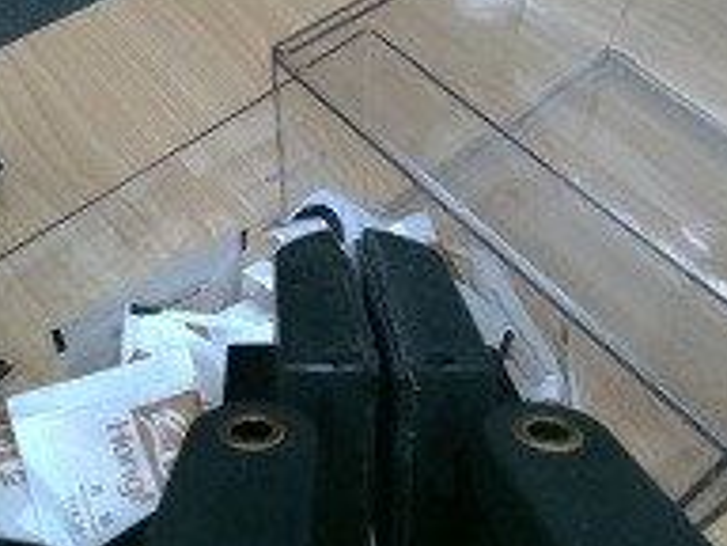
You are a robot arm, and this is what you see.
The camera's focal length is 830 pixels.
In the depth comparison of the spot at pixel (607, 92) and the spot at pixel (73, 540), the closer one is the spot at pixel (73, 540).
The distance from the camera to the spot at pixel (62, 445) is 20.1 cm.
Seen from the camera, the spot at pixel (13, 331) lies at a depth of 21.7 cm.
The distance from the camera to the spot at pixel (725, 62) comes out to 34.2 cm.
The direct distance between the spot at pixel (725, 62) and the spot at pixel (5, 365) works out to 29.4 cm.
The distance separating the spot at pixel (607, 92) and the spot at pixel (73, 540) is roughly 28.6 cm.
